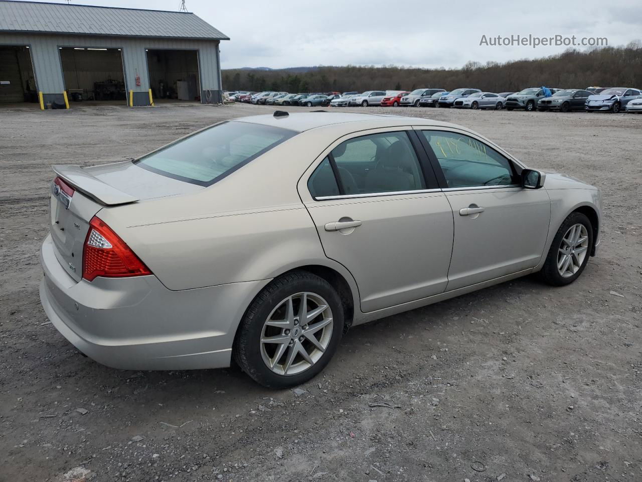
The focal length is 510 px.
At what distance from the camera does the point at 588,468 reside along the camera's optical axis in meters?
2.55

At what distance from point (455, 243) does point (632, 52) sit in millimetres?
84184

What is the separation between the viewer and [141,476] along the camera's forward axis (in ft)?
8.01

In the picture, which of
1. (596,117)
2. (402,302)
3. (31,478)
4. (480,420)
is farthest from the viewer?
(596,117)

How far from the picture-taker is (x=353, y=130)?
11.3 feet

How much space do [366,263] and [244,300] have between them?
90cm

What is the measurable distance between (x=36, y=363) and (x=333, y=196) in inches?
87.9

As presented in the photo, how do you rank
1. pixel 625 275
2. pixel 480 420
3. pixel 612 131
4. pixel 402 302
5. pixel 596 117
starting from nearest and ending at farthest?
pixel 480 420
pixel 402 302
pixel 625 275
pixel 612 131
pixel 596 117

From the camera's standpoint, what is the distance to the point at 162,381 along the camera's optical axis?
3203 millimetres

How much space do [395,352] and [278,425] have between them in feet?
3.72

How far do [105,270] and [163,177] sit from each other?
0.85 m

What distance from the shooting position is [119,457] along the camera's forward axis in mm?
2561

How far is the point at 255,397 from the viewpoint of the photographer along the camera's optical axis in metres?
3.07

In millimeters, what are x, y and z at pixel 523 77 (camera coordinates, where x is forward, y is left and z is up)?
(75875, -30244, 24338)

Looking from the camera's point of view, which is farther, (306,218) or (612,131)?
(612,131)

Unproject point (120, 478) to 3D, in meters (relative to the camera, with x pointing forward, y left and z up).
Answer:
(2.43, 0.95, -1.13)

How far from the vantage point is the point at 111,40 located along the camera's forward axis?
31172 mm

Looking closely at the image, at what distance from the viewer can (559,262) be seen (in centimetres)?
471

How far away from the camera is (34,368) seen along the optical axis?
129 inches

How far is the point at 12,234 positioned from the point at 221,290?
4534mm

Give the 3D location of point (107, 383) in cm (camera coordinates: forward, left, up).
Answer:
(317, 133, -88)

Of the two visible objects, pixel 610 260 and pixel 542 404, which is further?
pixel 610 260

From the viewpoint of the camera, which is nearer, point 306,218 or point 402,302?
point 306,218
